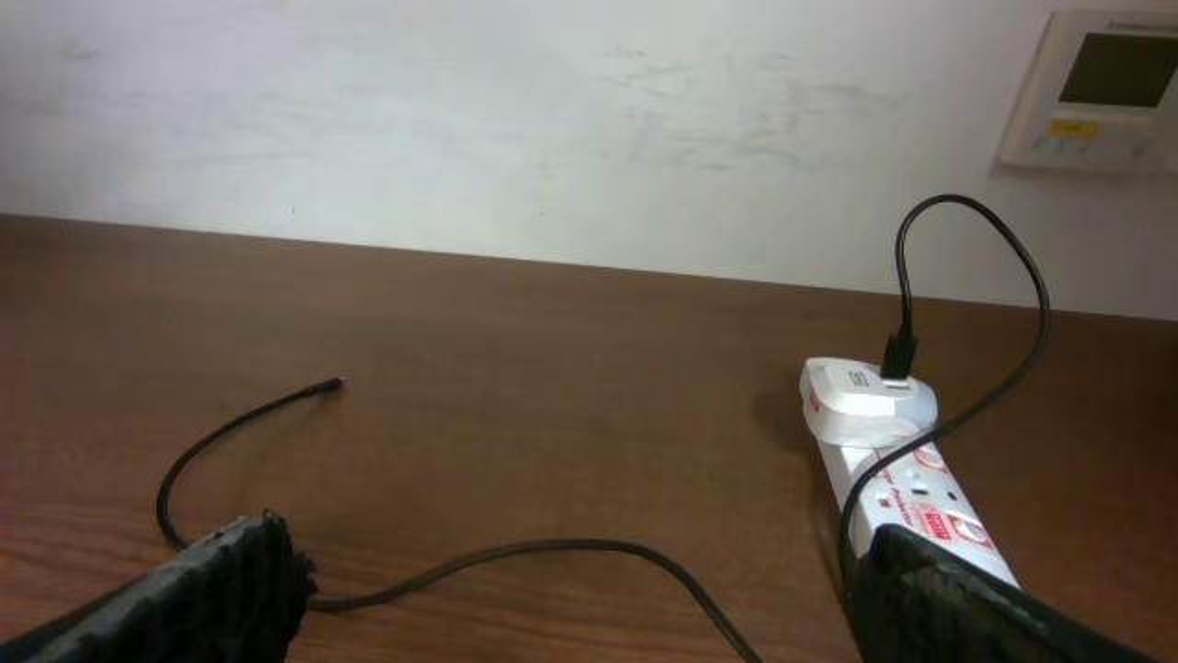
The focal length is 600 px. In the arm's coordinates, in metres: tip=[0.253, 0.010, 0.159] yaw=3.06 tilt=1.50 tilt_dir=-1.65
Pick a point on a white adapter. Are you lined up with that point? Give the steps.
White adapter: pixel (869, 413)
Going straight down, the gripper lands: below the picture
Offset right in the picture ≈ 0.168 m
Offset up in the picture ≈ 0.211 m
Picture right, in the arm's axes = (cos(yaw), sin(yaw)) = (cos(3.06), sin(3.06)) = (-0.997, 0.082)
Picture up, in the arm's axes = (-sin(yaw), cos(yaw)) = (-0.082, -0.997)
Move = offset right × picture right + offset up × picture up = 0.168 × (-0.997, 0.082) + 0.211 × (-0.082, -0.997) = (-0.185, -0.197) m
New position = tip + move = (0.253, 0.010) + (-0.185, -0.197) = (0.068, -0.187) m
Length of the move = √((-0.185)² + (-0.197)²) = 0.270 m
Lined up (within 0.02 m)? 0.270 ≥ 0.02, so no
